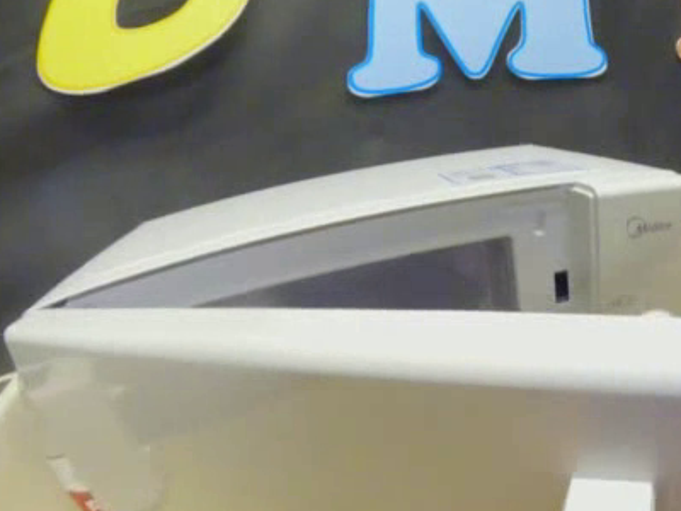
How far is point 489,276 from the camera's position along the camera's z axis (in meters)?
0.390

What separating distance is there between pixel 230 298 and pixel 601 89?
641mm

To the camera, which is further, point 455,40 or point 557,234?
point 455,40

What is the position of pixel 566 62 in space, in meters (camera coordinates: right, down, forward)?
(0.284, -0.326, 0.695)

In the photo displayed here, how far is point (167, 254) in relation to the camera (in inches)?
12.79

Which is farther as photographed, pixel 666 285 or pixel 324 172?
pixel 324 172

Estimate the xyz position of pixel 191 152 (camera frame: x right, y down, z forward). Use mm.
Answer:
(-203, -150, 676)

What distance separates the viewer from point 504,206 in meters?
0.326

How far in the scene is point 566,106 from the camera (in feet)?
2.327

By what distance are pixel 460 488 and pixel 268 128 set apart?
0.618 meters

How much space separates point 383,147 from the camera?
2.331ft

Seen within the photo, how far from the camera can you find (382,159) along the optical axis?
71.4 centimetres

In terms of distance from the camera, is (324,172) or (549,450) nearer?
(549,450)

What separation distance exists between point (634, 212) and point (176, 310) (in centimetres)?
26.4

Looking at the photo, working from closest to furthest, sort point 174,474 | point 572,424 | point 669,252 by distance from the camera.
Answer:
point 572,424 < point 174,474 < point 669,252

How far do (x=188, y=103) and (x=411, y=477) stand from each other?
0.634 m

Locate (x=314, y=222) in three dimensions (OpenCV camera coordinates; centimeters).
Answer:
(-1.7, -2.2, 32.3)

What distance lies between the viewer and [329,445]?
16.2cm

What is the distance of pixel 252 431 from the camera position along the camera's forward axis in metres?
0.179

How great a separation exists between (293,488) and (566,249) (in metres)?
0.247

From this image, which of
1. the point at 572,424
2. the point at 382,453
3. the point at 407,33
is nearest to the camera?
the point at 572,424

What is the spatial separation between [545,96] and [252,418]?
685mm

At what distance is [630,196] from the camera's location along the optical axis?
0.978ft
